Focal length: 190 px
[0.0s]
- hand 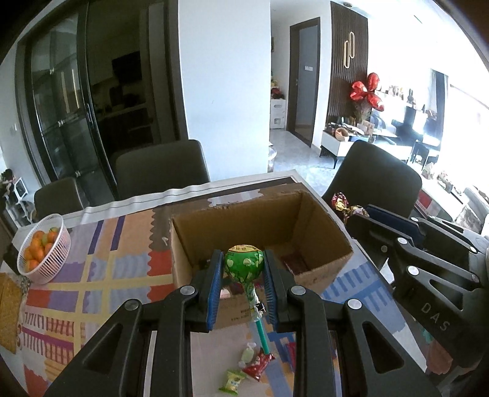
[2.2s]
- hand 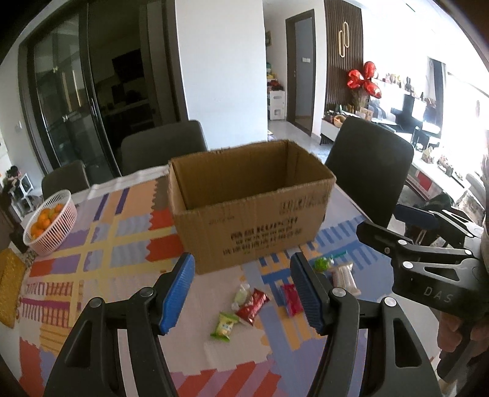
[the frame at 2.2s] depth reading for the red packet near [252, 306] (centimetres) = 24.3
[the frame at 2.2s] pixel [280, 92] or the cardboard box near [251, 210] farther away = pixel [280, 92]
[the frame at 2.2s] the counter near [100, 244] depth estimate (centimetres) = 35.6
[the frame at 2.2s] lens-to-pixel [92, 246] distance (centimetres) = 35.1
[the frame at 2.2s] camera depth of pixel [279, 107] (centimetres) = 315.7
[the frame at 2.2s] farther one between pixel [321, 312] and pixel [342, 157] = pixel [342, 157]
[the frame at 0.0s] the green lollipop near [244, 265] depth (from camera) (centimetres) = 10.4
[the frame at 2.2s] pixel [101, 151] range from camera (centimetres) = 123.7
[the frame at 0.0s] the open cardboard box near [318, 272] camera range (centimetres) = 20.4
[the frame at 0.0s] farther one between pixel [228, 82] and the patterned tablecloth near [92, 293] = pixel [228, 82]
